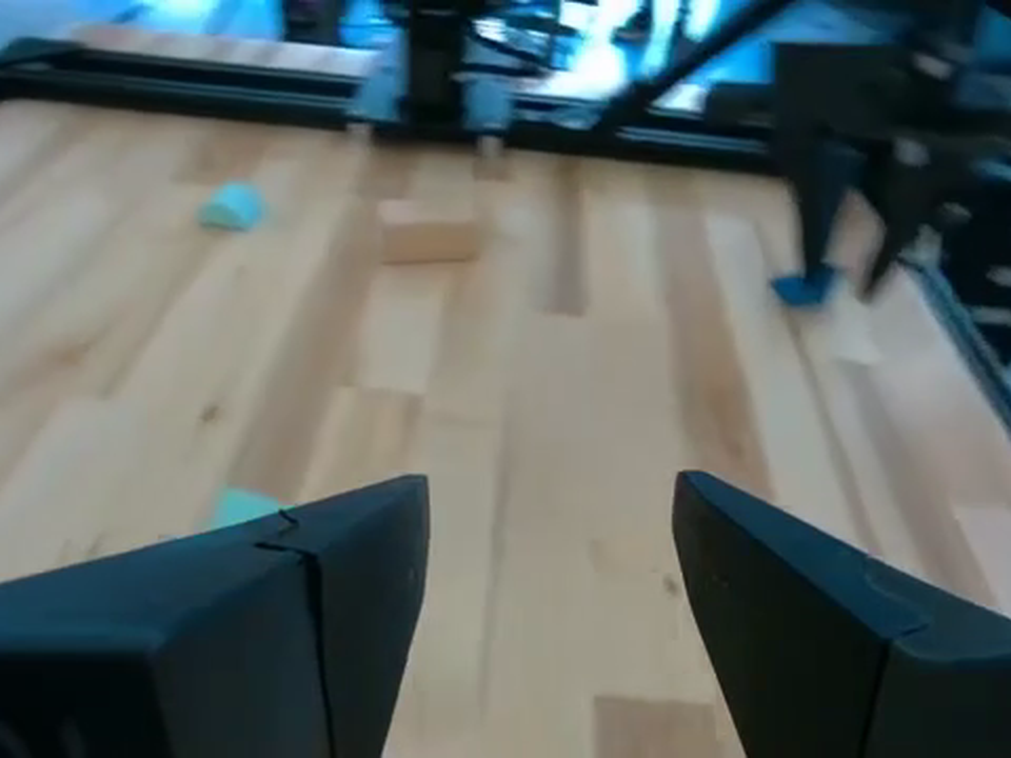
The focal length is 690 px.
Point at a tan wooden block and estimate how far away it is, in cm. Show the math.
Pixel: (430, 228)
Endpoints: (380, 232), (483, 232)
Size in the image = 483 − 380 = 103 px
Physical size ≈ 6.6 cm
Distance from the camera = focal length × physical size ÷ size in the image = 690 × 6.6 ÷ 103 = 44.2 cm
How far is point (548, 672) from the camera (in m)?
0.259
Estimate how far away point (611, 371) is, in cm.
38.3
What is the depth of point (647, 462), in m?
0.337
